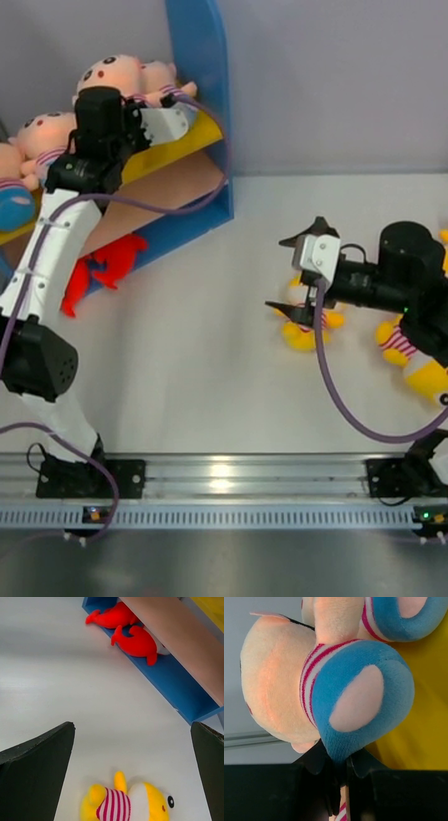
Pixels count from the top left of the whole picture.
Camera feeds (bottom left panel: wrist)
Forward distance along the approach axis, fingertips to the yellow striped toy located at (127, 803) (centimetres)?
It's 1.3 cm.

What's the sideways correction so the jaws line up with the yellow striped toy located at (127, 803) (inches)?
Best guess: 0.6 in to the left.

